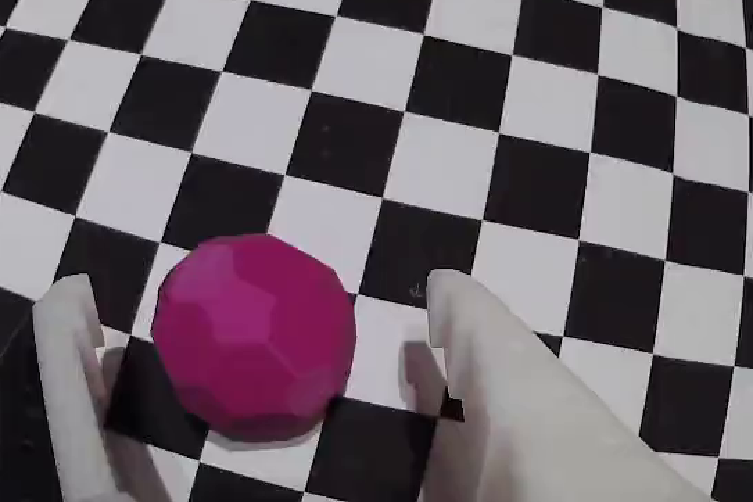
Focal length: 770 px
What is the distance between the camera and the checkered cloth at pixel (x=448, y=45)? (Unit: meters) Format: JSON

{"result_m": 0.167}

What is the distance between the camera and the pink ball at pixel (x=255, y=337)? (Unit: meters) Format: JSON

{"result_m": 0.107}

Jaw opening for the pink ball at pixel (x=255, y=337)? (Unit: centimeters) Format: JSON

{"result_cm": 3.2}

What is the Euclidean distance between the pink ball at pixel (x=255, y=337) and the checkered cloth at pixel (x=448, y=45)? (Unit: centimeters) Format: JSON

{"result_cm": 8.6}

